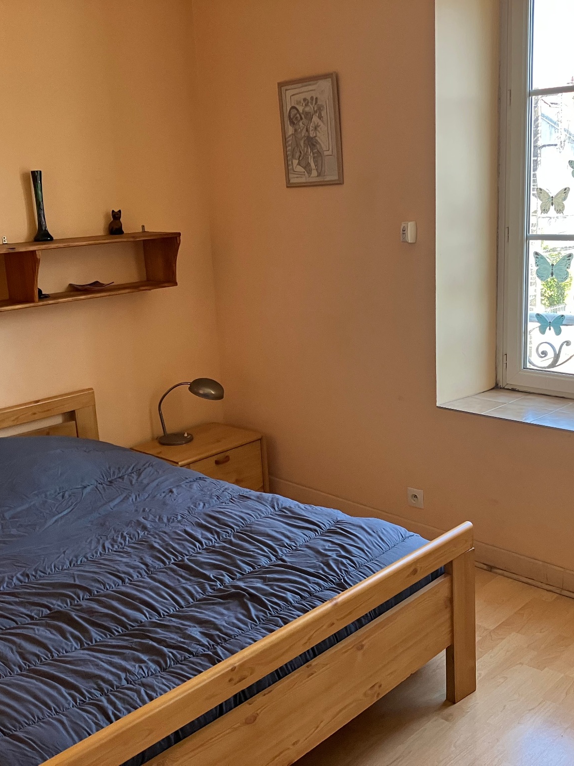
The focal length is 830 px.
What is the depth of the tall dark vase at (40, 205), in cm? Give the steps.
Edges: (39, 170), (43, 241)
True span ≈ 27.9 cm
Span in pixels = √((43 - 39)² + (241 - 170)²) = 71 px
Depth = focal length × true span / span in pixels = 830 × 27.9 / 71 = 326.2 cm
